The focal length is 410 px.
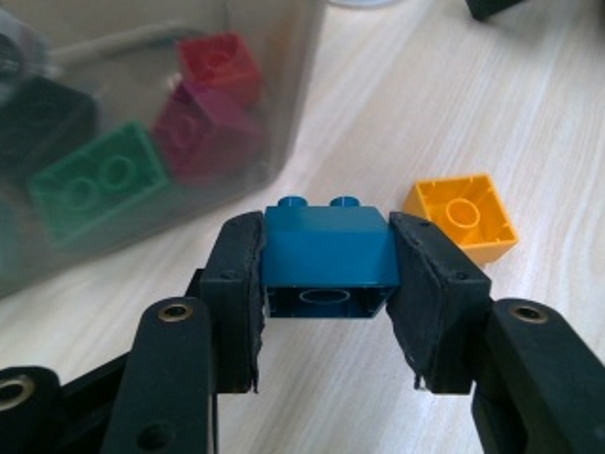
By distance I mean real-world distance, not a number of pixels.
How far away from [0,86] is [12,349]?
0.341 ft

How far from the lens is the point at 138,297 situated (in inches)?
6.25

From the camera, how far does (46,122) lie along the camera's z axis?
0.559ft

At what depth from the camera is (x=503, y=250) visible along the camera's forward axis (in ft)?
0.525

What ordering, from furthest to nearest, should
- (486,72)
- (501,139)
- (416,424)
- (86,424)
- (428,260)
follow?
1. (486,72)
2. (501,139)
3. (416,424)
4. (428,260)
5. (86,424)

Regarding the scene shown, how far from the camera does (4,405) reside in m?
0.054

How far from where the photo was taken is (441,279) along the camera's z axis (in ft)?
0.253

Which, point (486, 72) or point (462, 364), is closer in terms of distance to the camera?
point (462, 364)

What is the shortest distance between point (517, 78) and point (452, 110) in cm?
4.9

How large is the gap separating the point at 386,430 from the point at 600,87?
0.724 feet

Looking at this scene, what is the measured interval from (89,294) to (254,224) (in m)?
0.096

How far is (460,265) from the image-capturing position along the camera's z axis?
0.080 meters

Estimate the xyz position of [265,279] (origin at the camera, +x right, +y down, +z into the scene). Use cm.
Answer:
(-0.9, 1.2, 9.5)

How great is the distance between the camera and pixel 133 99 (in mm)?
191

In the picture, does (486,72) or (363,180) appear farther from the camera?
(486,72)

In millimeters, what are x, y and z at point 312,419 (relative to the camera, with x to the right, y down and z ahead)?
(4, 67, 142)

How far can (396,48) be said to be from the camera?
23.8cm

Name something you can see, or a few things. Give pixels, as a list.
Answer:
- clear bin [78, 142]
